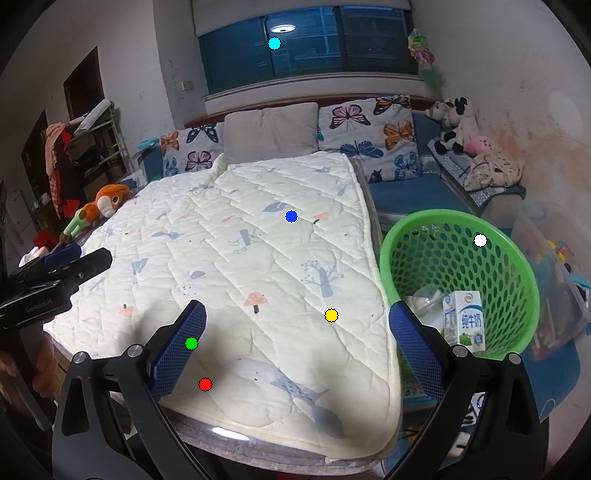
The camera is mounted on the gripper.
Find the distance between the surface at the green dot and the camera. ~8.9 cm
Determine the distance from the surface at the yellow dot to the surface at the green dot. ~17.2 cm
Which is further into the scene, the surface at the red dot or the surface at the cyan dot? the surface at the cyan dot
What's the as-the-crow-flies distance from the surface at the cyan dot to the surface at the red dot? ~239.0 cm
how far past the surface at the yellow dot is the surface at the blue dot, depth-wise ~16.5 cm
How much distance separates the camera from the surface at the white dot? ~30.8 cm
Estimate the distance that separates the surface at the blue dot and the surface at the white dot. ~35.1 cm
